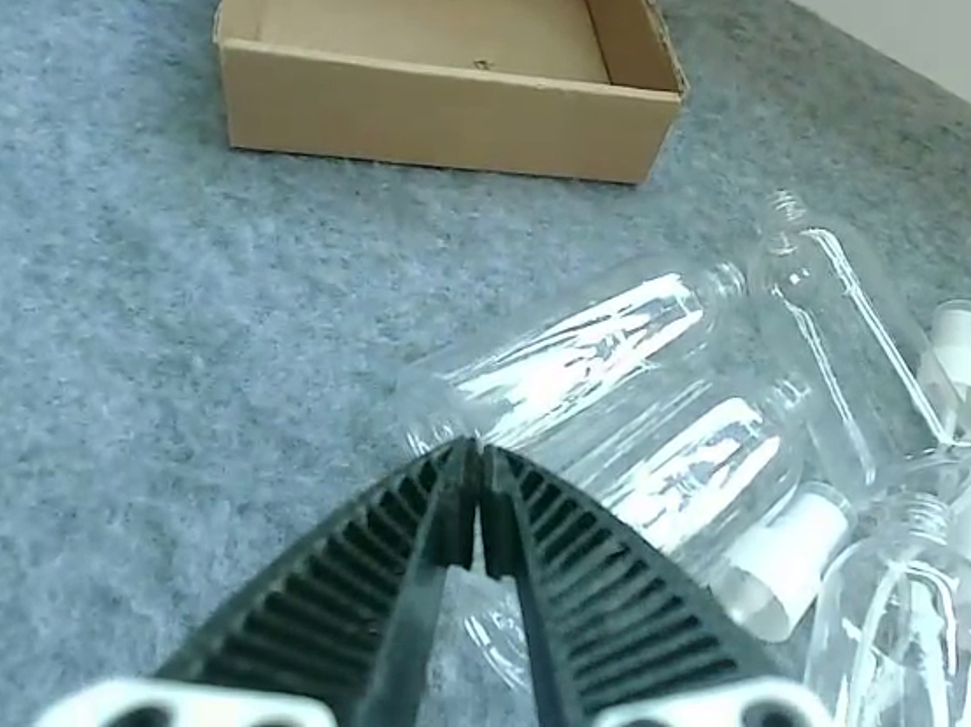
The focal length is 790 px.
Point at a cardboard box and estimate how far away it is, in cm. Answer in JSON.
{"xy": [430, 112], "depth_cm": 26.2}
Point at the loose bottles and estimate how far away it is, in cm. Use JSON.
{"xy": [588, 359], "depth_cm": 24.3}
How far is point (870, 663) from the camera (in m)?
0.200
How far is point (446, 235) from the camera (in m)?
0.263
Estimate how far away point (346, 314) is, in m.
0.234
